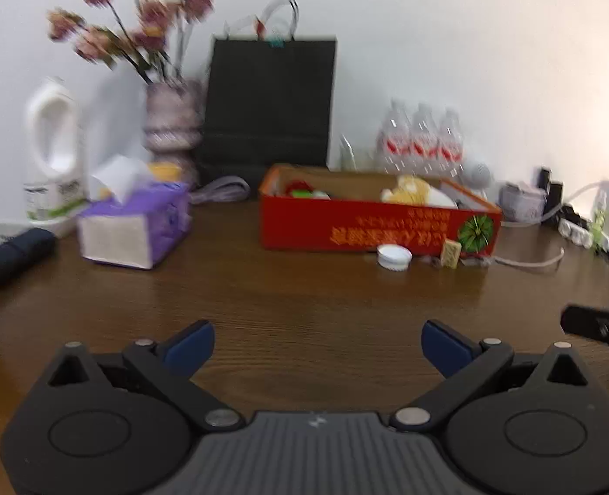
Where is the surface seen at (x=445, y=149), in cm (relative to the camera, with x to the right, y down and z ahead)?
(30.8, -21.6, 65.0)

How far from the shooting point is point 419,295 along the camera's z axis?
1.095 feet

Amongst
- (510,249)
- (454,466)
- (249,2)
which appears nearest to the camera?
(454,466)

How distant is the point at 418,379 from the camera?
0.720 ft

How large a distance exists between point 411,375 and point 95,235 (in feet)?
1.172

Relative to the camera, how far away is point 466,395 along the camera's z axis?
6.5 cm

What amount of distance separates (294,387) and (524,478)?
0.622 ft

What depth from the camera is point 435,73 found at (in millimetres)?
630

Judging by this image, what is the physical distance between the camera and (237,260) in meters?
0.383

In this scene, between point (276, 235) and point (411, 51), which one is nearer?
point (276, 235)

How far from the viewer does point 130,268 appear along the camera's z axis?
34.4 cm

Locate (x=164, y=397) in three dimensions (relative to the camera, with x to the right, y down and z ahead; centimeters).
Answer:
(-3.4, 3.6, 6.7)

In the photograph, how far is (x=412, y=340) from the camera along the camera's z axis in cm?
26.3

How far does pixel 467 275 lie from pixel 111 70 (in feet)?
3.043

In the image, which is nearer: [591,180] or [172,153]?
[172,153]

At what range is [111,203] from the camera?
1.083 ft

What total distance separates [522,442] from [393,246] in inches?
14.79

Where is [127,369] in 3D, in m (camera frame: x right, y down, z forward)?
(-0.052, 0.036, 0.081)

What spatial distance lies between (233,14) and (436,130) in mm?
539

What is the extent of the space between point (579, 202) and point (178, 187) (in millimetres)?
1033

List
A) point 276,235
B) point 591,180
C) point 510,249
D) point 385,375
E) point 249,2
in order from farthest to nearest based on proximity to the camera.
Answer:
point 591,180, point 249,2, point 510,249, point 276,235, point 385,375

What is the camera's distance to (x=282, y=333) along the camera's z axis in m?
0.266

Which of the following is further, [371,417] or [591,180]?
[591,180]
